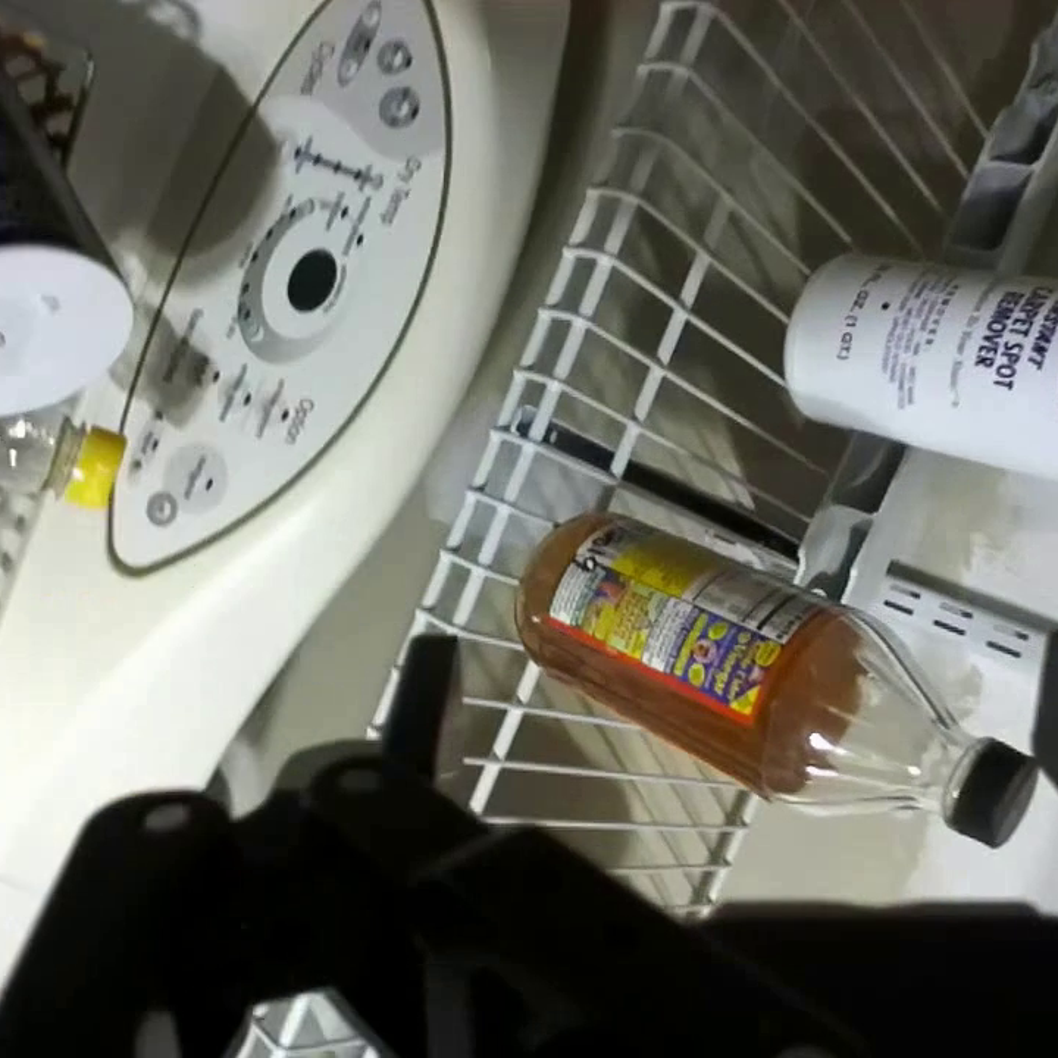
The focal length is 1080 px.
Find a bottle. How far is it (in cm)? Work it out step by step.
Location: (764, 678)
Opposite edges: (520, 581), (1028, 797)
Apparent span = √((1028 - 520)² + (797 - 581)²) = 552 px
Actual span ≈ 18.0 cm
Depth = focal length × actual span / apparent span = 1080 × 18.0 / 552 = 35.2 cm
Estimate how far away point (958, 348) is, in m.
0.429
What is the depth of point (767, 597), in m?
0.350
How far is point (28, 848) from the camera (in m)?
0.557
